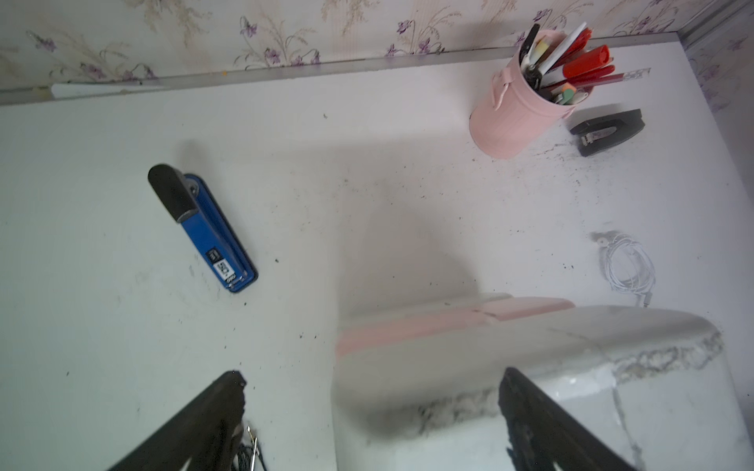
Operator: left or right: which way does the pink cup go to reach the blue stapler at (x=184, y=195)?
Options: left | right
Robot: left
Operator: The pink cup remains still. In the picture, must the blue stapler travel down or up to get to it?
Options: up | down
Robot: up
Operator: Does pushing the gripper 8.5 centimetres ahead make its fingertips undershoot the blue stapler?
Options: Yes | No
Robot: Yes
